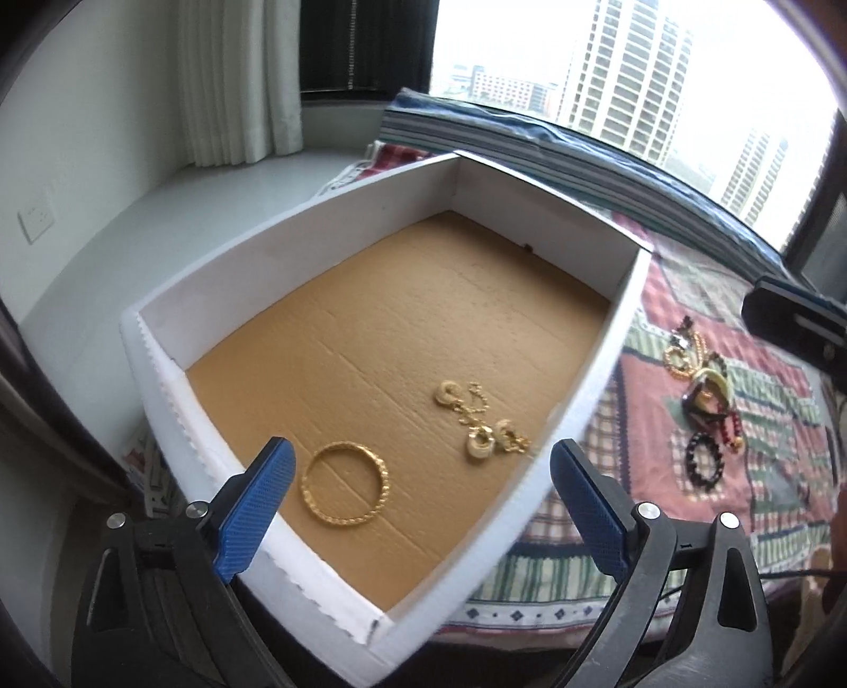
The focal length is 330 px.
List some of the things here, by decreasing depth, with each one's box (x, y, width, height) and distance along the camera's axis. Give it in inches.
- gold chain jewelry: [663, 316, 46, 65]; 14.2 in
- gold chain jewelry: [434, 380, 97, 79]; 10.4 in
- white cardboard box: [121, 152, 530, 534]; 9.2 in

